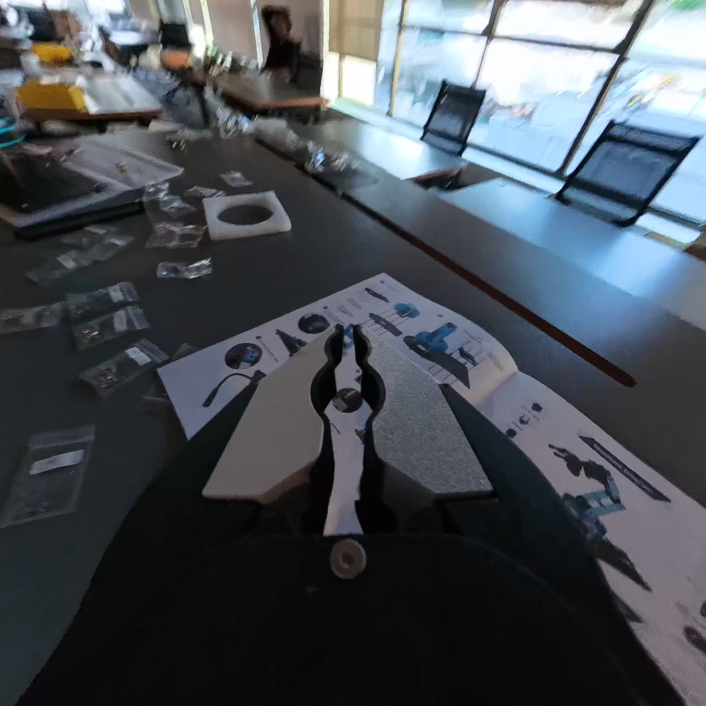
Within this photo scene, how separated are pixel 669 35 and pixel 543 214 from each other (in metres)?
1.947

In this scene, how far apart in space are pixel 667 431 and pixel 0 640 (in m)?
0.491

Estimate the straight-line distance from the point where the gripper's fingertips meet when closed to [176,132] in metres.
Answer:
0.905

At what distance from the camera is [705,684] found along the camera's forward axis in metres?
0.163

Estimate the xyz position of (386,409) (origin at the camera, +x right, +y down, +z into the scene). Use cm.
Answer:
(1.0, 1.6, 8.6)

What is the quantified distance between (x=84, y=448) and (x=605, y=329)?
0.531m

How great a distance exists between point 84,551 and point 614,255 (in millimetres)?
1794

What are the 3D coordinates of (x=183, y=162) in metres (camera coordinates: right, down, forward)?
(-0.352, -0.395, 0.615)

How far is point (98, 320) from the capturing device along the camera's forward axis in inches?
12.29

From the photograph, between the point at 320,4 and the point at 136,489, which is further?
the point at 320,4

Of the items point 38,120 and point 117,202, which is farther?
point 38,120

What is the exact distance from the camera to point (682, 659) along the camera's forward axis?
6.66 inches

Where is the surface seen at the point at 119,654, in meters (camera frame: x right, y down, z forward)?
(-0.032, 0.041, 0.041)

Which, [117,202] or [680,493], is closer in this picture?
[680,493]

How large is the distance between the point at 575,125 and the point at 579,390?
3.557m

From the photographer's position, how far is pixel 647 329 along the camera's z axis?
0.358 m

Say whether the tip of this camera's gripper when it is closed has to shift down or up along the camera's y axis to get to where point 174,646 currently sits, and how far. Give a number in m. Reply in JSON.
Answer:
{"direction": "down", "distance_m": 0.054}

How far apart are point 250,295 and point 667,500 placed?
1.392 ft

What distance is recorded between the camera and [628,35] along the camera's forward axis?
2.159 m

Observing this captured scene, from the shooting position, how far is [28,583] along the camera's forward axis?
0.174 metres

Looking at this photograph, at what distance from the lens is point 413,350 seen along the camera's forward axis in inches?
11.58

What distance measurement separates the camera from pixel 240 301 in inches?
13.58

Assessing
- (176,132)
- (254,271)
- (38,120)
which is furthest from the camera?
(38,120)

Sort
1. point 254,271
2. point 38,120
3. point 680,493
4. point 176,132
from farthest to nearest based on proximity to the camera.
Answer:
1. point 38,120
2. point 176,132
3. point 254,271
4. point 680,493

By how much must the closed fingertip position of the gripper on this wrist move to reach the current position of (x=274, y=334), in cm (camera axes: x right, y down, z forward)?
(-8.2, -0.6, 16.0)

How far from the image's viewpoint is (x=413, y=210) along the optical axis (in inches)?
21.16

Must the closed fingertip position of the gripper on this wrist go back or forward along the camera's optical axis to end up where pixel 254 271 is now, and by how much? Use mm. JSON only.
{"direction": "forward", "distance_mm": 232}
